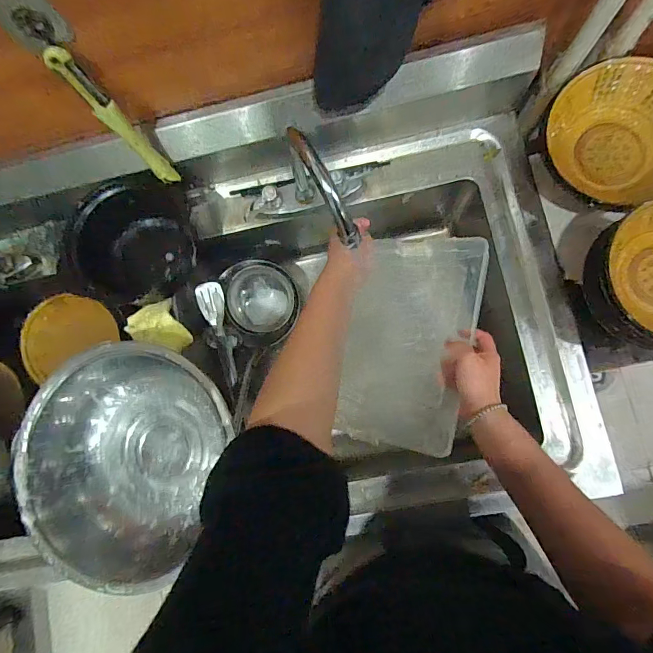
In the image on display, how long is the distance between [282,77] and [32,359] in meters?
0.59

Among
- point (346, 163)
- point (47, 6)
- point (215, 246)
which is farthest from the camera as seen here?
point (215, 246)

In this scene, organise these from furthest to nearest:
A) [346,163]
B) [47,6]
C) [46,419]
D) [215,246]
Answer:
[215,246]
[346,163]
[46,419]
[47,6]

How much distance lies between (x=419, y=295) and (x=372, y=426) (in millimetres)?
204

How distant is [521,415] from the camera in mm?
561

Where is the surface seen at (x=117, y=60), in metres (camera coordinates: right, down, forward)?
(-0.229, -0.293, 0.443)

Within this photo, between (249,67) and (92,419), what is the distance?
1.741 ft

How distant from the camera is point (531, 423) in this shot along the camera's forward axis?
0.56 metres

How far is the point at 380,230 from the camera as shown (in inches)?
25.20

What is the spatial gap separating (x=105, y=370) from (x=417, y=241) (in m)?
0.50

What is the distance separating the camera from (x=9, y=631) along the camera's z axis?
3.564 ft

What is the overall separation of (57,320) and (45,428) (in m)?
0.22

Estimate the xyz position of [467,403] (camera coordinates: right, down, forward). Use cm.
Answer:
(16.2, 8.8, 45.9)

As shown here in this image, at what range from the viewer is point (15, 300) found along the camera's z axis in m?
0.74

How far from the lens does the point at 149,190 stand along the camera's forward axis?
1.957 ft

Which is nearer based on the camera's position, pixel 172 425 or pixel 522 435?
pixel 522 435

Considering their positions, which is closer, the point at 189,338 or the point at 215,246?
the point at 189,338

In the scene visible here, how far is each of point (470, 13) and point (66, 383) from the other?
0.68 meters

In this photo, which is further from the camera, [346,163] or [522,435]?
[346,163]

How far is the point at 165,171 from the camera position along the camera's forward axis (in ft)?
1.78

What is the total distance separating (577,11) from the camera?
1.605ft

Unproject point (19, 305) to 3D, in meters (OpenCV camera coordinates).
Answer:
(-0.575, -0.039, 0.747)

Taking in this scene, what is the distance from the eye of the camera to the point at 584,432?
0.54 metres
